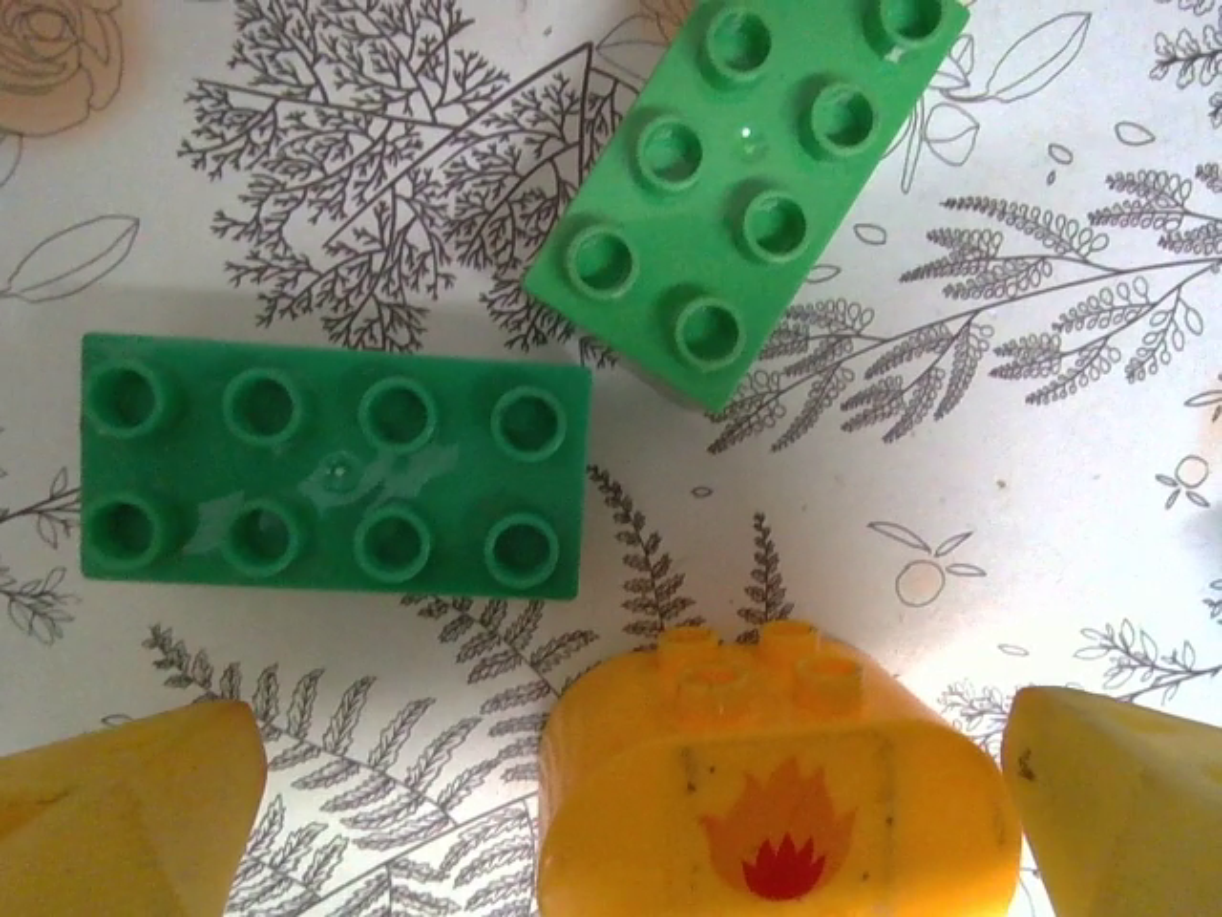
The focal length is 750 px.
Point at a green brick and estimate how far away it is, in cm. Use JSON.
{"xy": [243, 463], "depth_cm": 9.3}
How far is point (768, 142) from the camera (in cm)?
9.6
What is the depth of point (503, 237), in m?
0.113
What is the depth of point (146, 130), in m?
0.107
